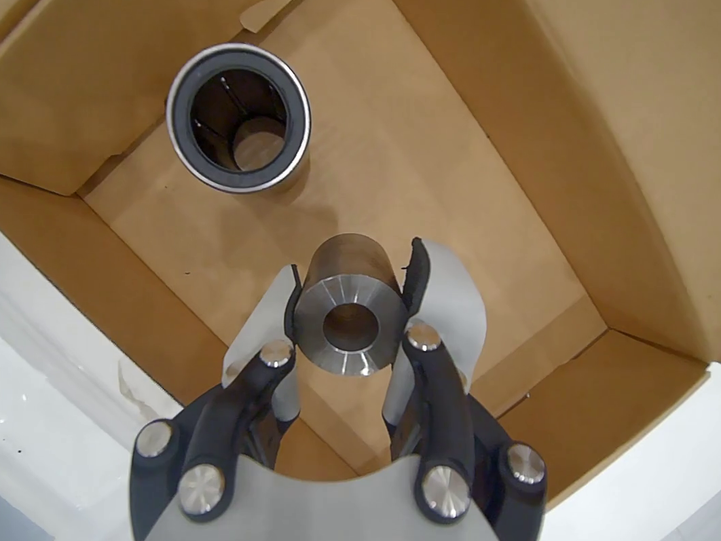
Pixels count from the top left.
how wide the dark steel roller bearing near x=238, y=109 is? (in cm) 5.0 centimetres
